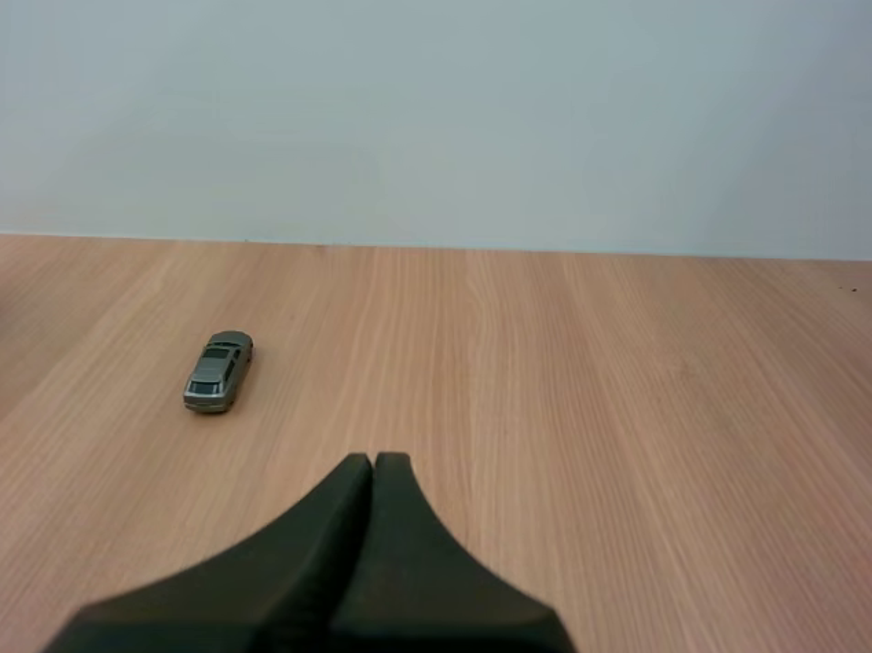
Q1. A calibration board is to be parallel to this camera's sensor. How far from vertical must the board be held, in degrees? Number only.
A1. 35

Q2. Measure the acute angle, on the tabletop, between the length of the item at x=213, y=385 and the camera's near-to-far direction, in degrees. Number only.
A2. 0

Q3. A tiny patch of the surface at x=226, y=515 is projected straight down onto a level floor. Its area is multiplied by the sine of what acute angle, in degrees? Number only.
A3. 90

